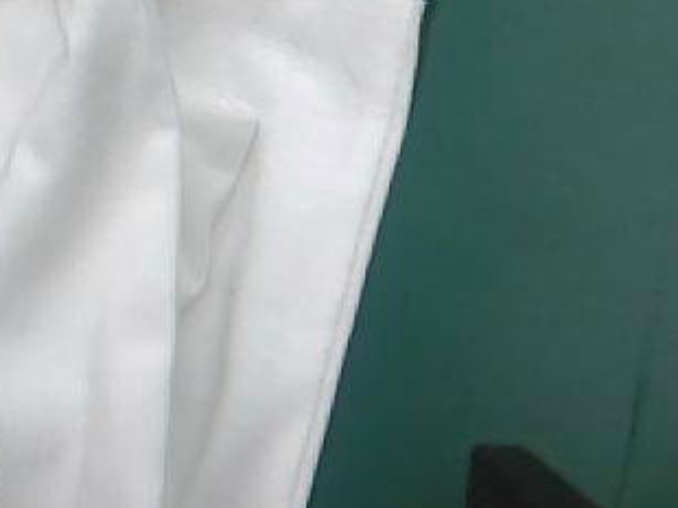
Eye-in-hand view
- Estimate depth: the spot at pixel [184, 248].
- ~22.7 centimetres
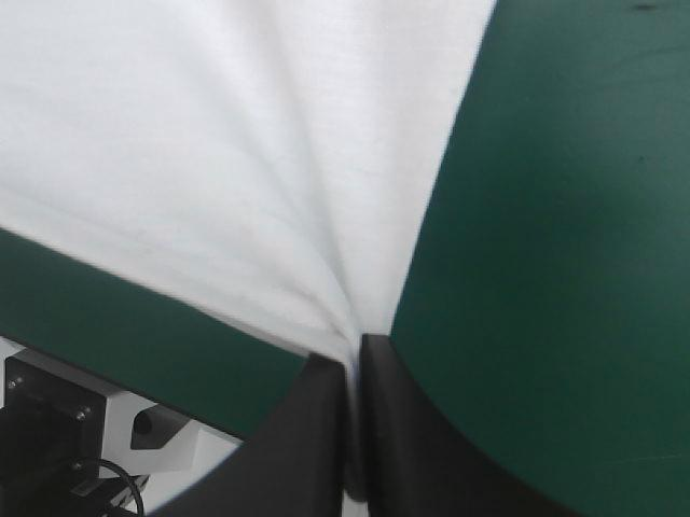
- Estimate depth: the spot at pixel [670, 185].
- ~14.8 centimetres
